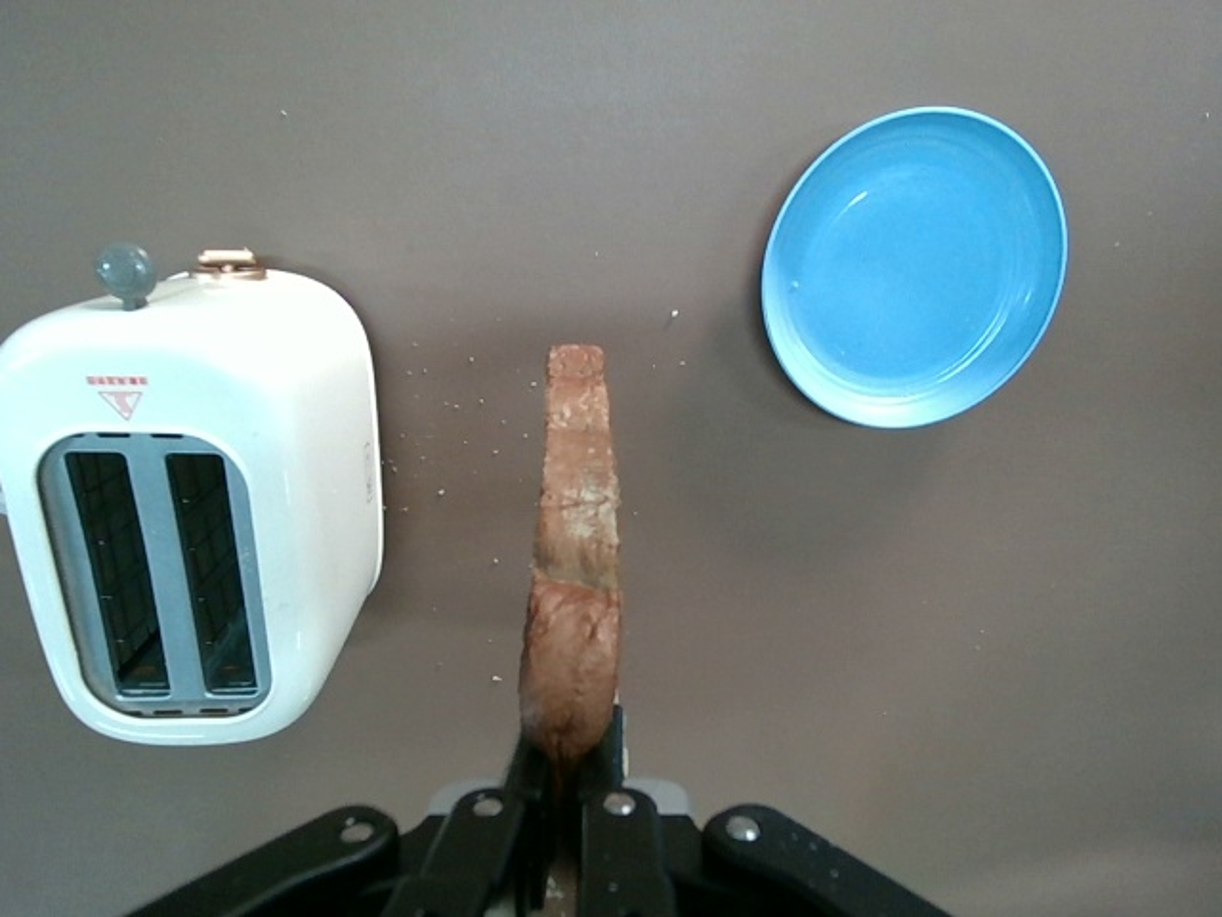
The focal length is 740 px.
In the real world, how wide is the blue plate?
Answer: 199 mm.
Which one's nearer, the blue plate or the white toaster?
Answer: The white toaster.
